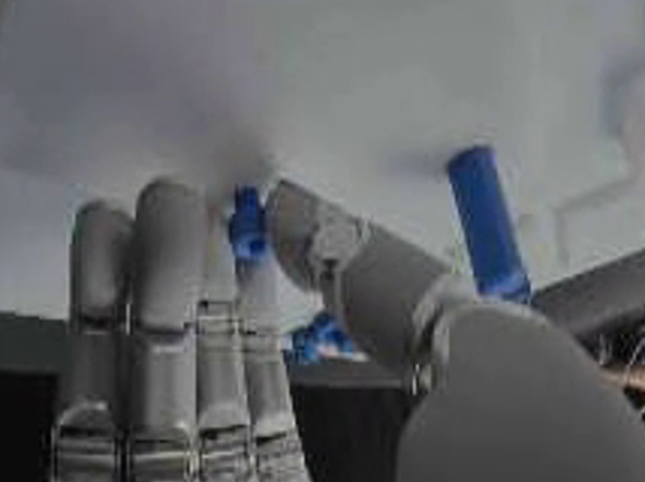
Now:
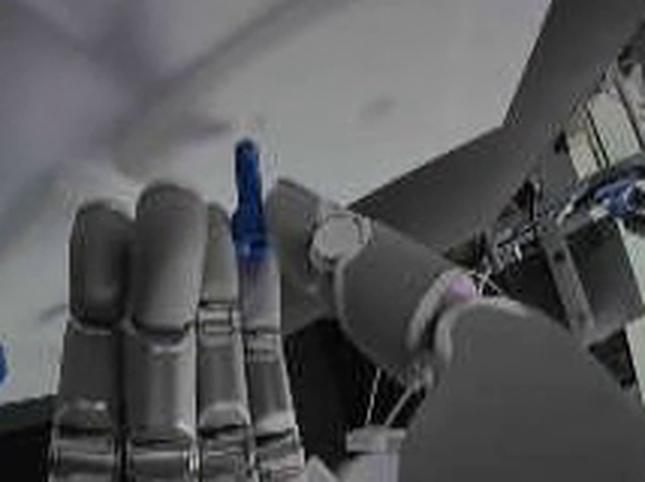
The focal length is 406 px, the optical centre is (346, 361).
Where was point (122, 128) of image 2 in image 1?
[576, 204]
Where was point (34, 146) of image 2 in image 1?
[543, 202]
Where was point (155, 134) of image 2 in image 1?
[584, 210]
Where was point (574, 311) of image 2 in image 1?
out of view
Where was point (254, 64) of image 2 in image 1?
[641, 189]
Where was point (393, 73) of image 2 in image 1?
out of view
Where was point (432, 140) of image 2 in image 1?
out of view
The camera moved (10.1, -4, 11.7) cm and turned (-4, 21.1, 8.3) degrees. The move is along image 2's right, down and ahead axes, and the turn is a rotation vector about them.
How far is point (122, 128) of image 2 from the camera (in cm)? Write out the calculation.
Match in image 1: (576, 204)
Lens distortion: too large to triangulate
Estimated depth ≈ 10.0 cm
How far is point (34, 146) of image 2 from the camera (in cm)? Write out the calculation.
Match in image 1: (543, 202)
Lens distortion: too large to triangulate
Estimated depth ≈ 8.5 cm
